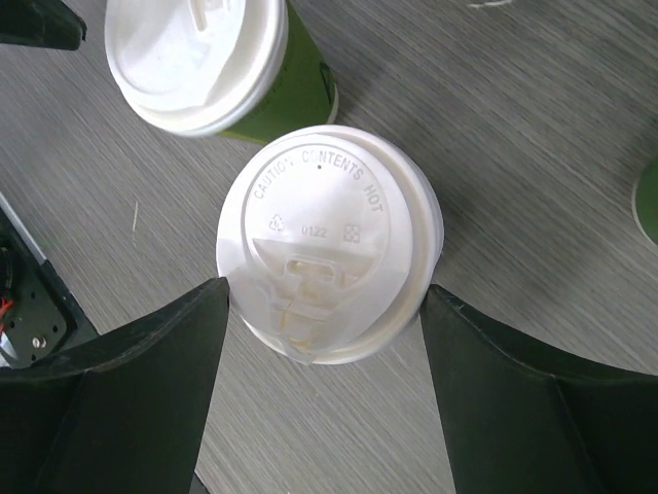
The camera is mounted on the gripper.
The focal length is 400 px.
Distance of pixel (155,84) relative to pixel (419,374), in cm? 21.1
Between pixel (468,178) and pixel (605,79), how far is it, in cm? 8.5
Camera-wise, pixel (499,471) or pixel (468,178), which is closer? pixel (499,471)
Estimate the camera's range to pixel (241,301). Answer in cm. 15.0
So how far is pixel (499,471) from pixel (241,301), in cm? 10.0
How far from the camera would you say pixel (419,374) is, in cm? 24.7
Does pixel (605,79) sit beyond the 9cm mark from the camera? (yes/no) yes
